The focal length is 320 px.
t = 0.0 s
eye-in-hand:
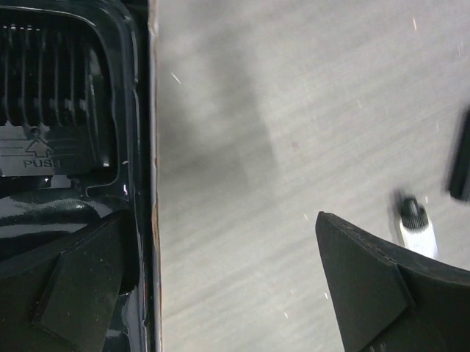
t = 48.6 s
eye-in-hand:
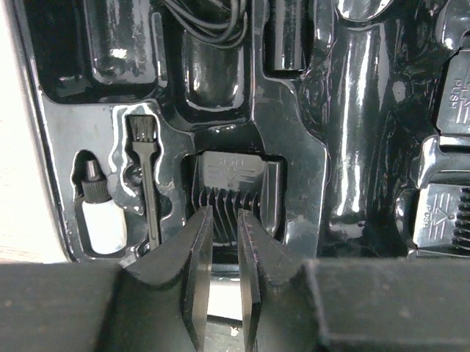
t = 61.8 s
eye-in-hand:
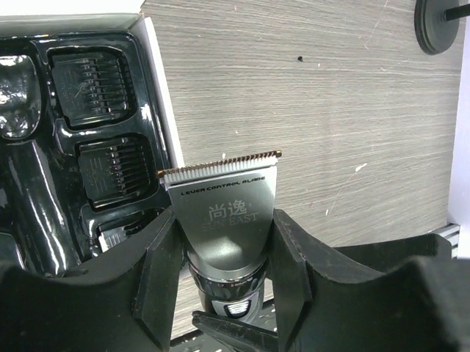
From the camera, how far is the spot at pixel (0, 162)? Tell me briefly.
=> 202 millimeters or so.
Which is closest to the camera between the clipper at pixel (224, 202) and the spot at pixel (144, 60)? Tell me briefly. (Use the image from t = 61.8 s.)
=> The clipper at pixel (224, 202).
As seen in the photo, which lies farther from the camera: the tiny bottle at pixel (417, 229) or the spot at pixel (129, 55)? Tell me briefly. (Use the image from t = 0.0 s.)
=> The tiny bottle at pixel (417, 229), it's more distant.
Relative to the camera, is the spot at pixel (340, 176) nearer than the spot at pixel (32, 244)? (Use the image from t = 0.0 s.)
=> no
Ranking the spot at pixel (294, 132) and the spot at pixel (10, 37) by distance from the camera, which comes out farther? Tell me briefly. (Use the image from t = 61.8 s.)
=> The spot at pixel (294, 132) is the farther one.
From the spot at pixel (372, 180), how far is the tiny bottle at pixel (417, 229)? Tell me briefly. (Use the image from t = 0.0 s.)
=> It comes to 49 millimeters.
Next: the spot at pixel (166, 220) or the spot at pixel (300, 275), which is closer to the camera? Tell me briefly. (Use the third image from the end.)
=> The spot at pixel (166, 220).
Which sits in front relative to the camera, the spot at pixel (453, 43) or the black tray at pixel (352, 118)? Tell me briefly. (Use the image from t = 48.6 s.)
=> It's the spot at pixel (453, 43).
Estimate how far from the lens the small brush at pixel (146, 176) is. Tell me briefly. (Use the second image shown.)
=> 159 millimeters from the camera.
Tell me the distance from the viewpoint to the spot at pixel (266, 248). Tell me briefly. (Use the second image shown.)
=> It's roughly 94 millimeters from the lens.
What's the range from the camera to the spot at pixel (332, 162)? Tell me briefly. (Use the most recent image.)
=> The depth is 433 millimeters.
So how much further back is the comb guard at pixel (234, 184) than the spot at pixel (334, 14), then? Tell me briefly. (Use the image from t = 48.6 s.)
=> 27 millimeters behind.
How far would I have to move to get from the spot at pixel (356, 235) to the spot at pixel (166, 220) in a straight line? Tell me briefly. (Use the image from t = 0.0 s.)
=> It comes to 111 millimeters.
